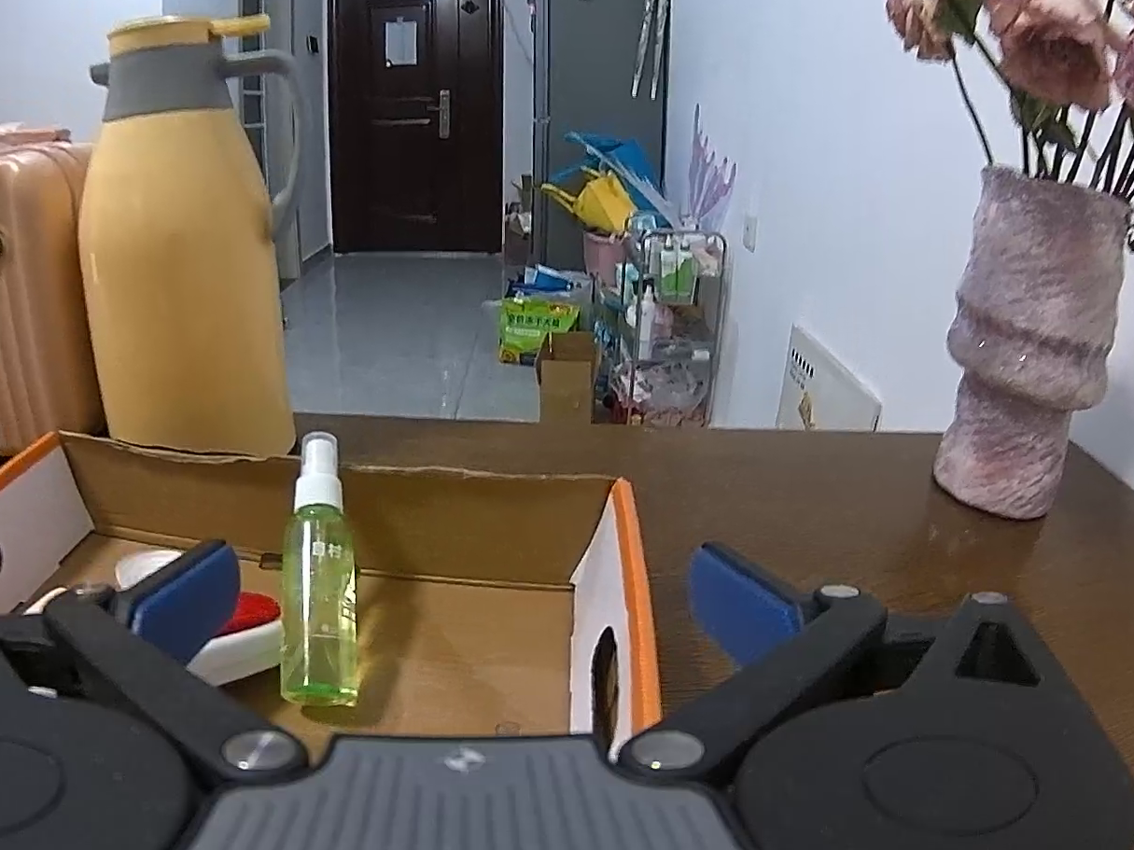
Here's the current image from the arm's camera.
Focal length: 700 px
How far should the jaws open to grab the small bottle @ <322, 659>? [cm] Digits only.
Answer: 3.1
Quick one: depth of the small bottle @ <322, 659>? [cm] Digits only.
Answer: 26.1
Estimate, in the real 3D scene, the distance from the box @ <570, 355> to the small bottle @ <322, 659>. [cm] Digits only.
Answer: 193.1
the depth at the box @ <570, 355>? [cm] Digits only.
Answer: 214.4
